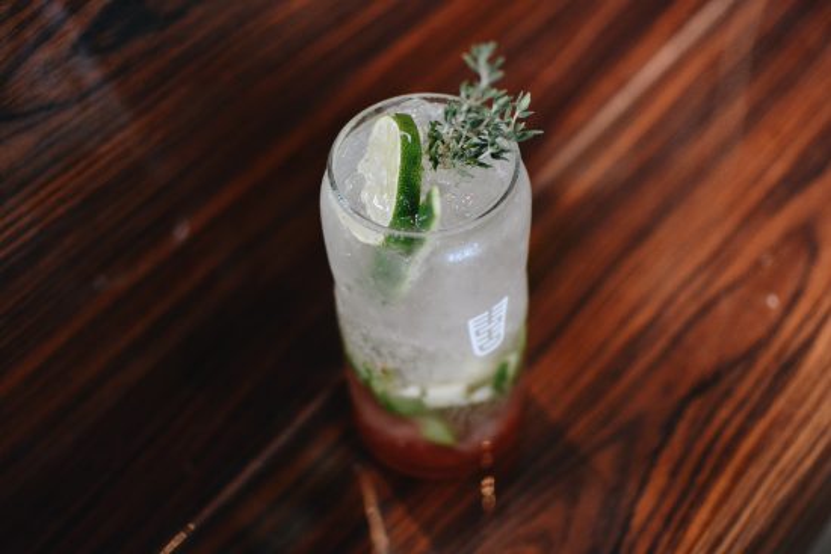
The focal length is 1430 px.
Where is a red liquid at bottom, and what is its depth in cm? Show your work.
Pixel: (432, 455)
Edges: (358, 430), (514, 443)
Size in pixels = sqrt((514 - 358)^2 + (443 - 430)^2) = 157 px
Physical size: about 6.2 cm
Depth = focal length * physical size / size in pixels = 1430 * 6.2 / 157 = 56.5 cm
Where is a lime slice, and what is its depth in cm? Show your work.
Pixel: (393, 172)
Edges: (392, 228), (393, 113)
Size in pixels = sqrt((393 - 392)^2 + (228 - 113)^2) = 115 px
Physical size: about 3.8 cm
Depth = focal length * physical size / size in pixels = 1430 * 3.8 / 115 = 47.3 cm
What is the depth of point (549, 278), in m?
0.628
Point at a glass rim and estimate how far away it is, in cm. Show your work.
Pixel: (410, 233)
Edges: (331, 148), (503, 204)
Size in pixels = sqrt((503 - 331)^2 + (204 - 148)^2) = 181 px
Physical size: about 6.4 cm
Depth = focal length * physical size / size in pixels = 1430 * 6.4 / 181 = 50.6 cm
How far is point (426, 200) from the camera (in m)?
0.476
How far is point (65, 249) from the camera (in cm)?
53.6
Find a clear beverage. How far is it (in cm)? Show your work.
Pixel: (432, 307)
Edges: (411, 95), (447, 476)
Size in pixels = sqrt((447 - 411)^2 + (476 - 95)^2) = 383 px
Physical size: about 13.7 cm
Depth = focal length * physical size / size in pixels = 1430 * 13.7 / 383 = 51.2 cm
